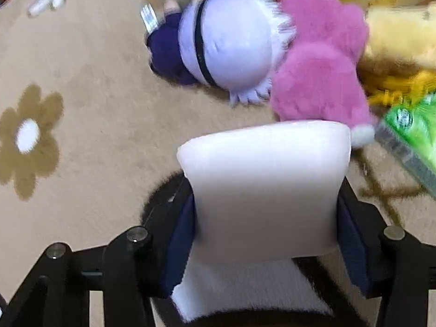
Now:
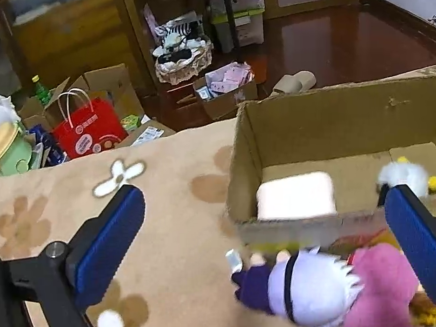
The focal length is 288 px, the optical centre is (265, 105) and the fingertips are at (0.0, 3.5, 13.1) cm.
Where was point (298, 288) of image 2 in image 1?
[210, 20]
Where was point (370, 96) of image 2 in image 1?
out of view
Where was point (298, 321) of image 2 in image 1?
[214, 76]
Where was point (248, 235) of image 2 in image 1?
out of view
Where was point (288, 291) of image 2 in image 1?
[198, 26]
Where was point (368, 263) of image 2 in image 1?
[301, 4]
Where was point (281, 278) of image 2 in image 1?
[191, 13]
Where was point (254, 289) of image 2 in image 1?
[165, 40]
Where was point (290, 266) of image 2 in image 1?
[204, 0]
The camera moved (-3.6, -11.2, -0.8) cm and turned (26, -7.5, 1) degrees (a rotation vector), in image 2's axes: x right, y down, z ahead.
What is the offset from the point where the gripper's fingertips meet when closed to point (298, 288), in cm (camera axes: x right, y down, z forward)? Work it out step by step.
In image 1: (210, 20)
Lens distortion: too large to triangulate
Estimated depth ≈ 18.7 cm
Right of the camera ≈ 2.6 cm
Down from the camera ≈ 14.0 cm
From the fingertips = (right, down, depth) - fingertips = (2.6, 14.0, 18.7) - (0.0, 3.5, 13.1) = (2.6, 10.5, 5.6) cm
Between the fingers? no
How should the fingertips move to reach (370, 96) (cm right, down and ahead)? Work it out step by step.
In image 1: out of view, so can't triangulate
Estimated depth ≈ 29.8 cm
Right of the camera ≈ 11.5 cm
Down from the camera ≈ -0.9 cm
From the fingertips = (right, down, depth) - fingertips = (11.5, -0.9, 29.8) - (0.0, 3.5, 13.1) = (11.5, -4.4, 16.7) cm
Between the fingers? no
